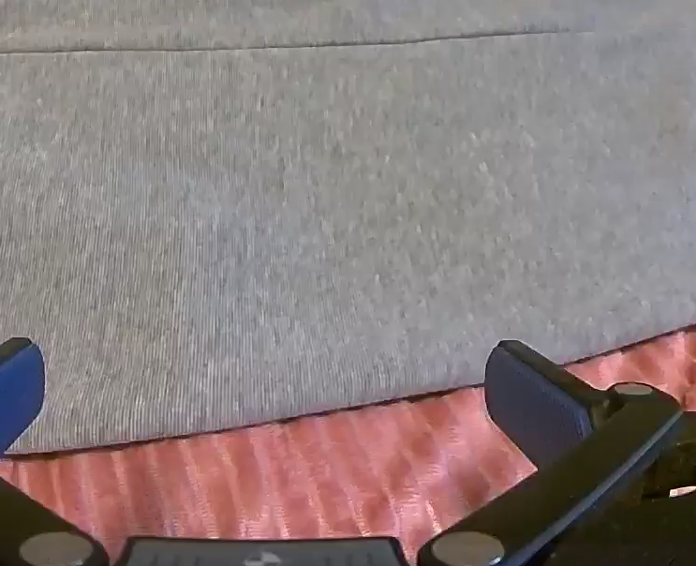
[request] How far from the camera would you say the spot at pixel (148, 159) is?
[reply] 289mm
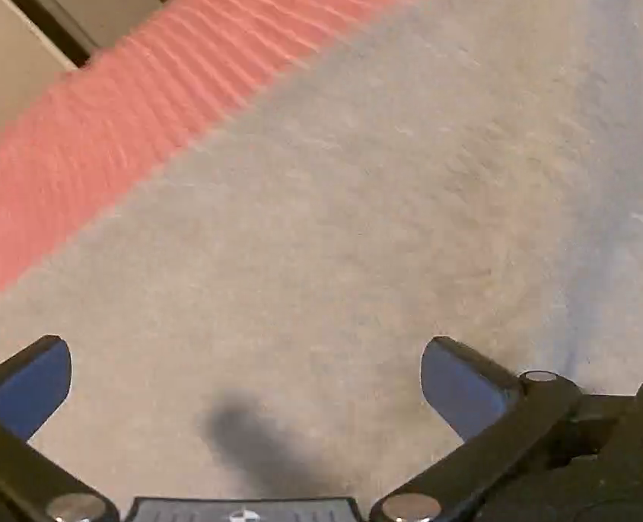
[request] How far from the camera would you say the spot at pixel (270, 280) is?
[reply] 199mm
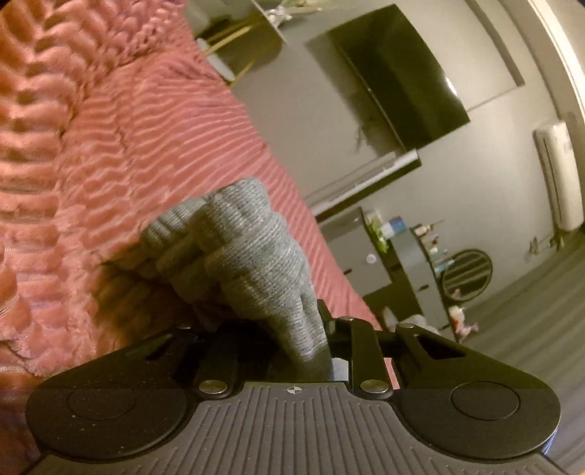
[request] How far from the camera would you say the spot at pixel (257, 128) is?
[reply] 1739mm
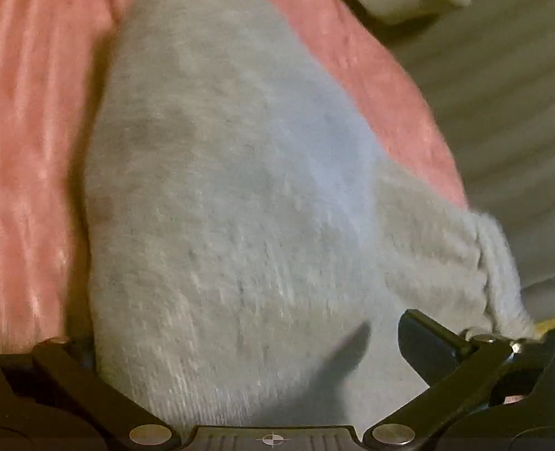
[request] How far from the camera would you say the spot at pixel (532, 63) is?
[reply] 1152mm
